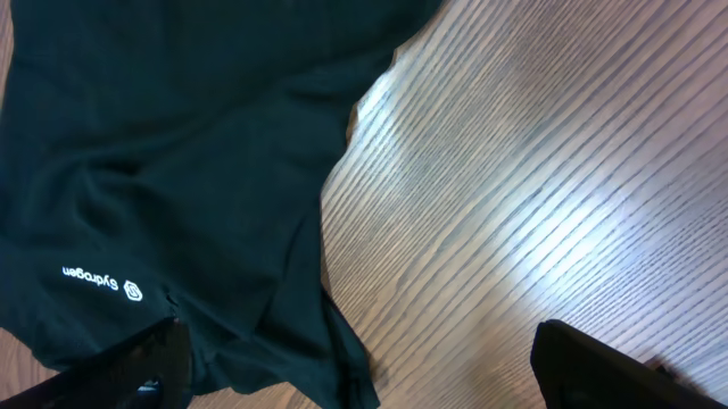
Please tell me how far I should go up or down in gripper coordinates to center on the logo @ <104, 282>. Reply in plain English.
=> Move the gripper 0.152 m down.
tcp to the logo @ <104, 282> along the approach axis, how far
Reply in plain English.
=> Around 0.225 m to go.
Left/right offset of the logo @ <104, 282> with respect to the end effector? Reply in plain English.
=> That's 0.257 m to the left.
